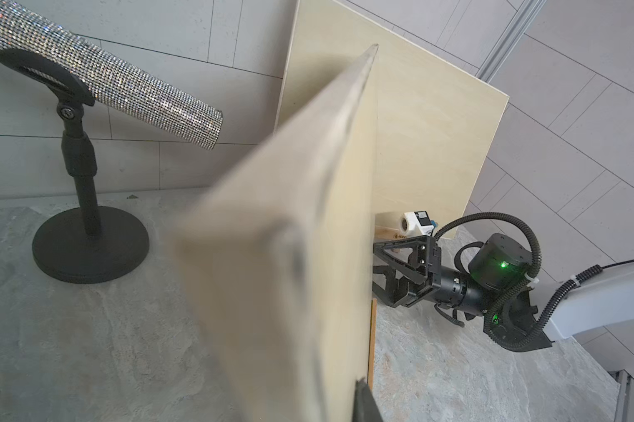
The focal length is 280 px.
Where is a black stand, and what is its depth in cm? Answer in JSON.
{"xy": [91, 242], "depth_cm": 34.2}
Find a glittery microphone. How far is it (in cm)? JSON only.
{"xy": [114, 84], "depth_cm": 22.8}
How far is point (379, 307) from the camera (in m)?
0.478
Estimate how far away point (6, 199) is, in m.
0.365
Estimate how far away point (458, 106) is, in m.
0.438
